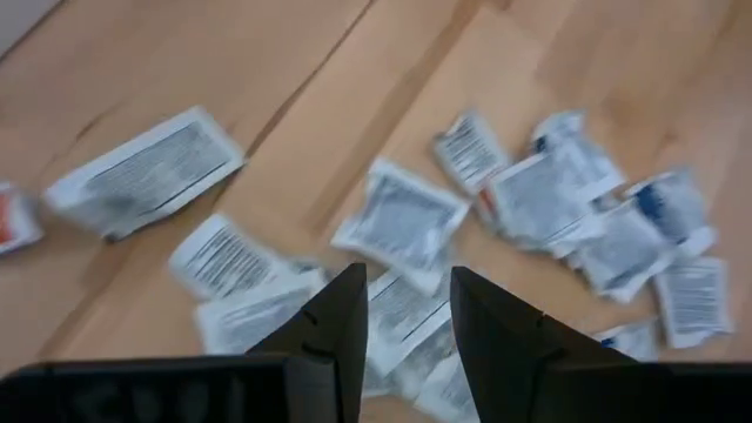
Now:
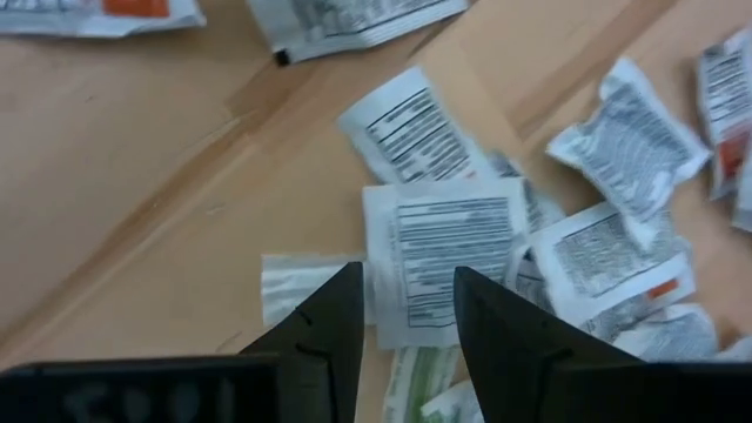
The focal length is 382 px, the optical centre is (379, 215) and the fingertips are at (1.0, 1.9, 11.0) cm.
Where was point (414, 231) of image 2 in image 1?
[241, 330]
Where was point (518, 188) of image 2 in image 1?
[317, 277]
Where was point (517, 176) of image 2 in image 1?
[312, 269]
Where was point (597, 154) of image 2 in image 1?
[374, 232]
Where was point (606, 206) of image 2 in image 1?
[394, 270]
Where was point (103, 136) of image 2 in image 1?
out of view
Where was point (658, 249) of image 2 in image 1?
[443, 289]
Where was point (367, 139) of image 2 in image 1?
[187, 275]
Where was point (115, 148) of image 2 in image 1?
out of view
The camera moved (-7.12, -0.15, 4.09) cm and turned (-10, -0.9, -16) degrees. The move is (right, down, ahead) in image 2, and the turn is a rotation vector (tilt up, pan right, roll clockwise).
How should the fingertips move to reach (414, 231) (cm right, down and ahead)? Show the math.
Match in image 1: (241, 330)
Lens distortion: small
With the camera's turn undone = (241, 330) rotated by (10, 0.9, 16) degrees = (235, 221)
Shift in x = 235 - 414 = -179 px
Pixels from centre = 235 - 379 = -144 px
Depth = (focal length * move right - pixels from centre * move ahead) / shift = (382 * (-7.12) - (-144) * 4.09) / (-179) = (-2719.84 - (-588.96)) / (-179) = -2130.88 / (-179) = 11.9 cm
Right of the camera = (x - centre x) * depth / focal length = (414 - 379) * 11.9 / 382 = 1.1 cm
Down from the camera = (y - centre y) * depth / focal length = (231 - 215) * 11.9 / 382 = 0.5 cm
Offset = (right, down, depth) - fingertips = (1.1, 0.5, 11.9) - (1.0, 1.9, 11.0) = (0.1, -1.4, 0.9) cm
If I closed now, would that point be between the fingertips? maybe
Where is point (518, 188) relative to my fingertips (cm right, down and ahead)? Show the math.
Match in image 1: (317, 277)
Lens distortion: small
With the camera's turn undone = (317, 277) rotated by (10, 0.9, 16) degrees = (318, 192)
Shift in x = 318 - 518 = -200 px
Pixels from centre = 318 - 379 = -61 px
Depth = (focal length * move right - pixels from centre * move ahead) / shift = (382 * (-7.12) - (-61) * 4.09) / (-200) = (-2719.84 - (-249.49)) / (-200) = -2470.35 / (-200) = 12.4 cm
Right of the camera = (x - centre x) * depth / focal length = (518 - 379) * 12.4 / 382 = 4.5 cm
Down from the camera = (y - centre y) * depth / focal length = (188 - 215) * 12.4 / 382 = -0.9 cm
Offset = (right, down, depth) - fingertips = (4.5, -0.9, 12.4) - (1.0, 1.9, 11.0) = (3.5, -2.8, 1.4) cm
If I closed now, would that point be between the fingertips? no
